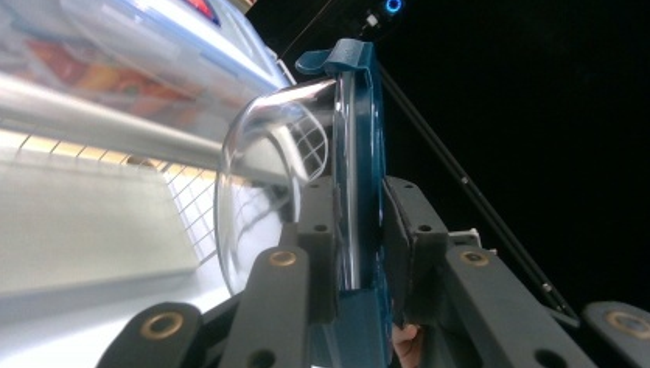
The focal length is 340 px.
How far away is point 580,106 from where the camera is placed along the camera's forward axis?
1037 millimetres

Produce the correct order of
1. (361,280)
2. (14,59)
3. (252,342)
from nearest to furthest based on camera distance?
1. (252,342)
2. (361,280)
3. (14,59)

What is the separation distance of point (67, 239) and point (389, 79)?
1193 millimetres

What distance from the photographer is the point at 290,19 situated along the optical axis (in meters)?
1.322

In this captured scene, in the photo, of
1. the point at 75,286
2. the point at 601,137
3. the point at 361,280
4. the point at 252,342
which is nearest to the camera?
the point at 252,342

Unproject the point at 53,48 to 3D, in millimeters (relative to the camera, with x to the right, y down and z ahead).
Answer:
(-117, -58, 146)

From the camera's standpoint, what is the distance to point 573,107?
104.7cm

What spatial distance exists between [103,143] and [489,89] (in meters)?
1.228

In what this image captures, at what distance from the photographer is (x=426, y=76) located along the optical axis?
125.1 centimetres

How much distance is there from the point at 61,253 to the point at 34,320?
5.9 centimetres

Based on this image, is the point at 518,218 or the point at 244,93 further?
the point at 518,218

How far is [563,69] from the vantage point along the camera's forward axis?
106.1cm

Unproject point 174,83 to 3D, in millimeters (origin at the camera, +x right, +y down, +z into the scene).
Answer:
(-84, -56, 188)

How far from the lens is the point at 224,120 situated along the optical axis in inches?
9.46

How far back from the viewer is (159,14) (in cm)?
15.8

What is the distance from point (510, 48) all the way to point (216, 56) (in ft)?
4.031

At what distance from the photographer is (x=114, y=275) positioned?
0.335 m

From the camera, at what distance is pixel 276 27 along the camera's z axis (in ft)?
4.373

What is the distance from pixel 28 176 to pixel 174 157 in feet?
0.688

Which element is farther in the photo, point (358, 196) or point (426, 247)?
point (358, 196)

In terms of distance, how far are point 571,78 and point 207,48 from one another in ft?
4.052

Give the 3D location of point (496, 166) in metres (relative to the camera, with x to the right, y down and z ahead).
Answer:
(0.577, -0.057, 1.125)

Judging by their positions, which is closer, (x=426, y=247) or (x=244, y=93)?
(x=426, y=247)
